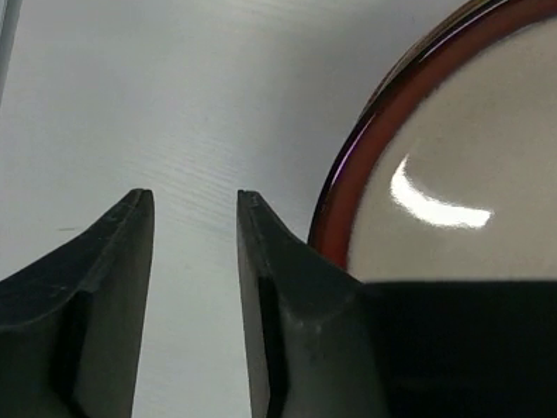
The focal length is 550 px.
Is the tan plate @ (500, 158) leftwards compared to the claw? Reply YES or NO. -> NO.
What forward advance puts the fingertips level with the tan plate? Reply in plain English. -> 3.3 cm.
